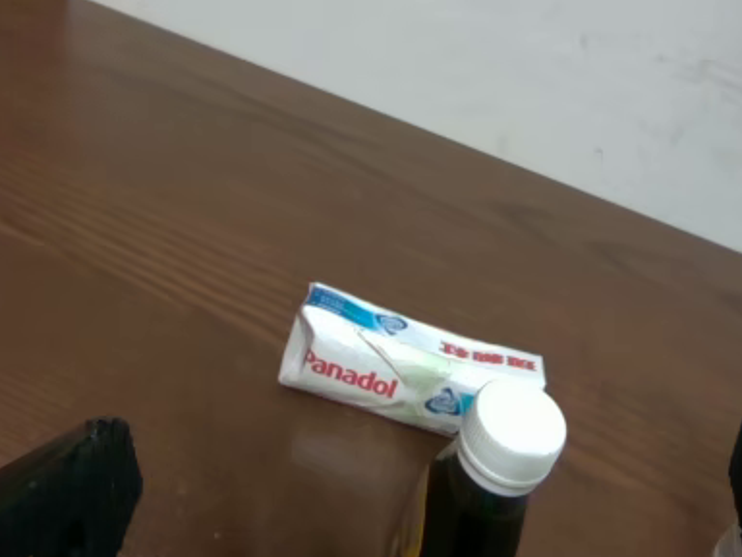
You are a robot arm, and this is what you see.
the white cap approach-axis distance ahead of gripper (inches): 2.6
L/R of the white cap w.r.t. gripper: right
